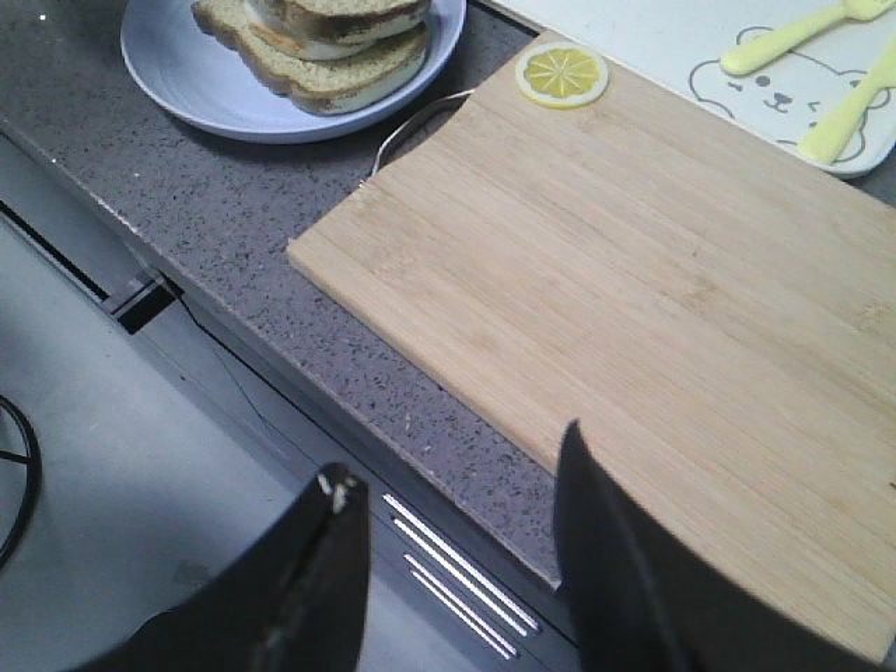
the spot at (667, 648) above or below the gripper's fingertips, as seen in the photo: below
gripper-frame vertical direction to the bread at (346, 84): up
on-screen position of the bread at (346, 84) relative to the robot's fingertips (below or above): above
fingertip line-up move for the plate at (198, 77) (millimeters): left 170, up 60
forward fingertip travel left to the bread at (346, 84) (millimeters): 357
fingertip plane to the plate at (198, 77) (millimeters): 392
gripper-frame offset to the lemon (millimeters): right 70, up 61, forward 361
